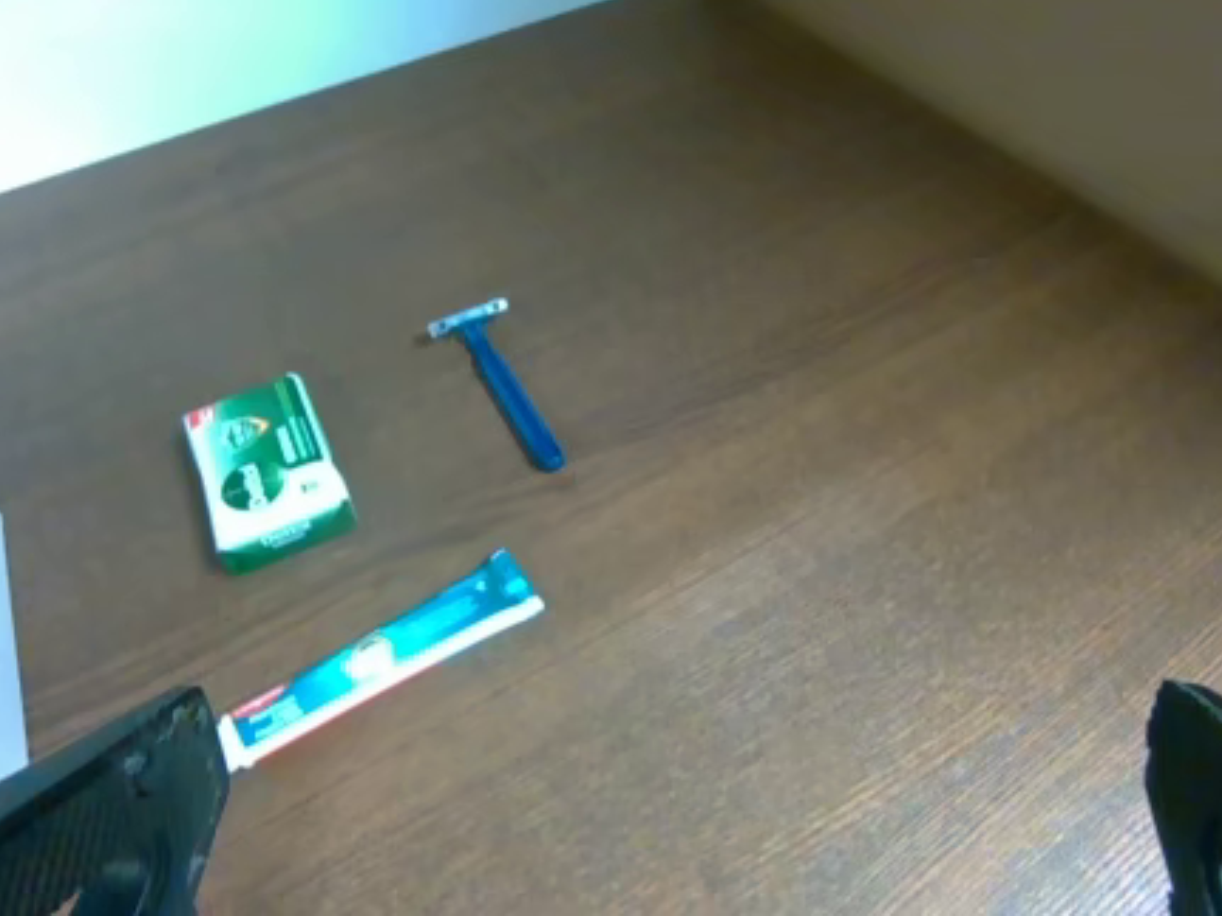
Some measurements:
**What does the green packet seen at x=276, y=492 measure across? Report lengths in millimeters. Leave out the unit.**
55

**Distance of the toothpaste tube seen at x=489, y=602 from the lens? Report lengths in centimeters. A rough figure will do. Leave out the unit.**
38

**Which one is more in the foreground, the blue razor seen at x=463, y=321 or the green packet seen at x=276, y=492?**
green packet

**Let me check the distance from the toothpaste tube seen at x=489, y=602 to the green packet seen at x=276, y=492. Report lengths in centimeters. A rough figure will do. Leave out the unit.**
11

